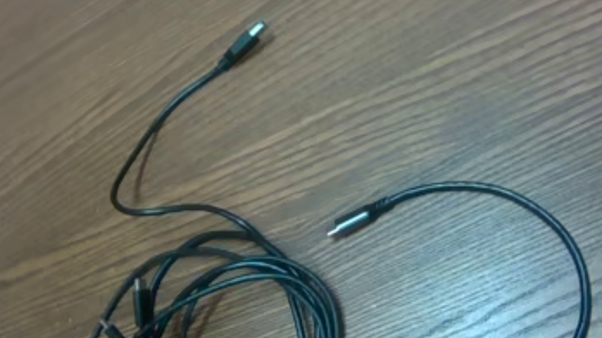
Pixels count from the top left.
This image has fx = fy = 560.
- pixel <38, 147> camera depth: 0.50 metres
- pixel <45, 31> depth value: 0.56 metres
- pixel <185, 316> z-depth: 0.36 metres
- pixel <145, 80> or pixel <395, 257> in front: Pixel <395, 257>
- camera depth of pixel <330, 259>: 0.35 metres
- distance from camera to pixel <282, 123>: 0.40 metres
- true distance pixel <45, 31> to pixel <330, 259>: 0.40 metres
